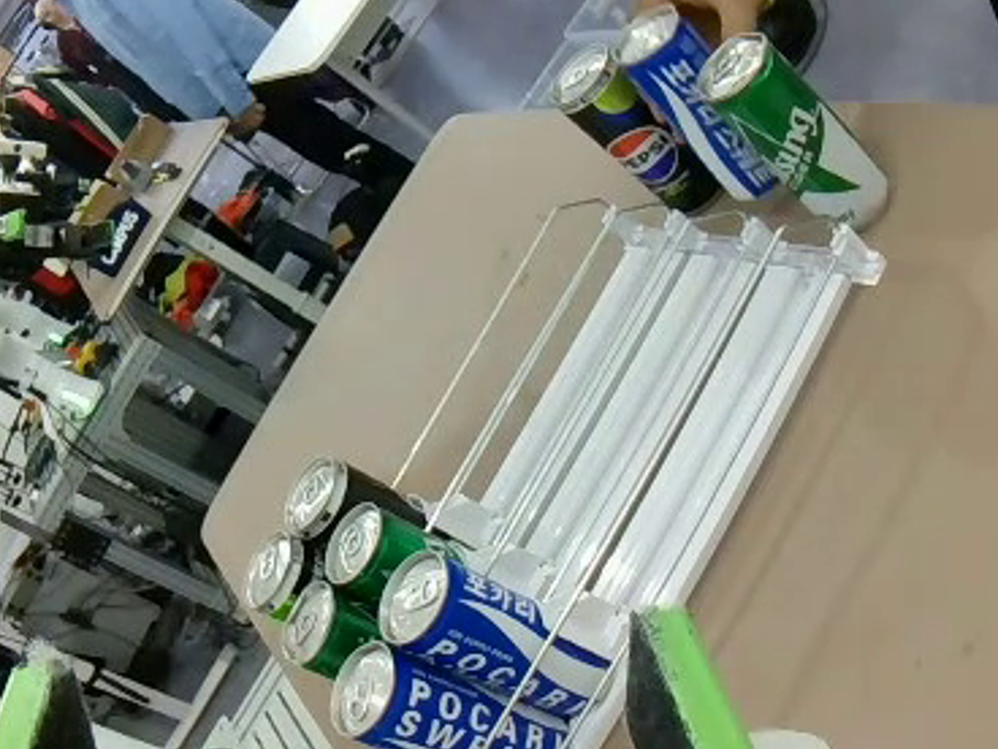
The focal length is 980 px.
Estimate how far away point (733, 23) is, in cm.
58.7
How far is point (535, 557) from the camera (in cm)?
63.6
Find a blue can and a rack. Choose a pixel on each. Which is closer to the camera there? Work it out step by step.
Blue can: at (465, 622), depth ≈ 48.4 cm
Rack: at (608, 500), depth ≈ 62.2 cm
Compare the depths: 48.4 < 62.2
Closer to the camera: blue can
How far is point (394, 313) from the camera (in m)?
1.014
